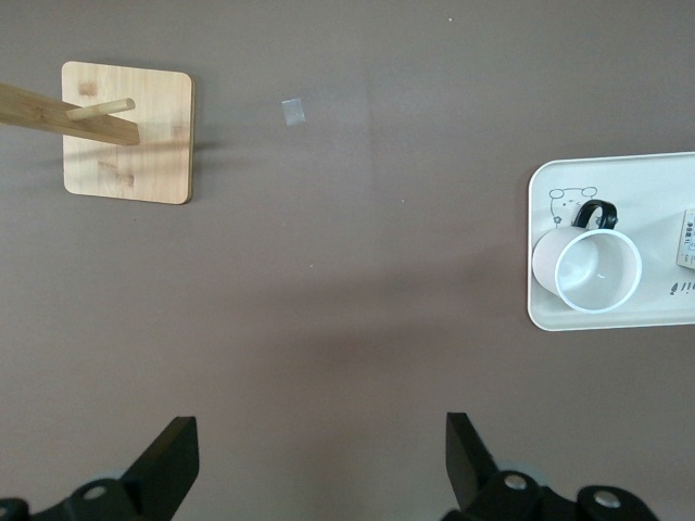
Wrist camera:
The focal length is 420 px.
Please tell me the depth of the spot at pixel <665, 155> as seen from the camera.
A. 83.1 cm
B. 19.4 cm
C. 31.5 cm
D. 51.2 cm
D
Please tell me the depth of the spot at pixel <668, 428> as seen from the camera.
A. 107.1 cm
B. 57.7 cm
C. 16.8 cm
D. 31.1 cm
B
Please tell me the depth of the spot at pixel <106, 187> as seen from the camera.
A. 53.2 cm
B. 38.0 cm
C. 27.1 cm
A
Please tell me the depth of the spot at pixel <577, 421> as seen from the camera.
A. 145.7 cm
B. 91.9 cm
C. 57.9 cm
C
Please tell me the depth of the spot at pixel <226, 73> as seen from the camera.
A. 134.3 cm
B. 51.3 cm
C. 83.0 cm
B
Please tell me the depth of the spot at pixel <656, 355> as seen from the camera.
A. 132.3 cm
B. 203.3 cm
C. 56.0 cm
D. 86.1 cm
C
what depth is the spot at pixel <104, 174> at
A. 182.8 cm
B. 98.4 cm
C. 53.0 cm
C
Estimate the real-world distance between the spot at pixel <665, 155> and the spot at pixel <104, 174>.
A. 36.9 cm
B. 69.8 cm
B
